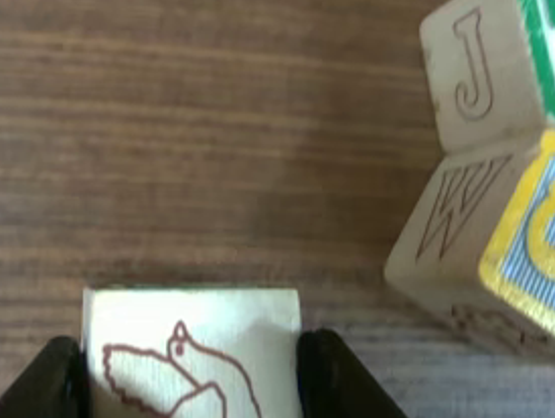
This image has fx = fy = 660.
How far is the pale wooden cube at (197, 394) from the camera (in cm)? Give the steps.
Physical span ≈ 2.8 cm
Edge pixels: (92, 394), (296, 394)
Span in the image = 296 - 92 = 204 px
Depth = focal length · physical span / span in the image = 660 · 2.8 / 204 = 9.1 cm
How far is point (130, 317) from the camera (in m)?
0.090
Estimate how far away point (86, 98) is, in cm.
12.7
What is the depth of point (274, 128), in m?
0.133
